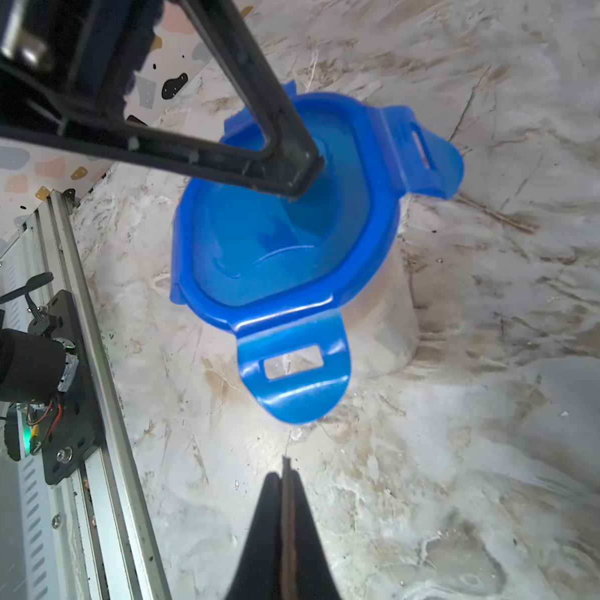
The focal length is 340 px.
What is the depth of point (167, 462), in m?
0.273
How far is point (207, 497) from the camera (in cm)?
24.6
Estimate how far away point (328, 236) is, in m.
0.101
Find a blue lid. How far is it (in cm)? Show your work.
Position in the image: (274, 259)
Opposite edges: (238, 339), (367, 107)
Span in pixels = √((367 − 238)² + (339 − 107)²) = 265 px
True span ≈ 8.0 cm
Distance from the camera = focal length × true span ÷ span in pixels = 340 × 8.0 ÷ 265 = 10.3 cm
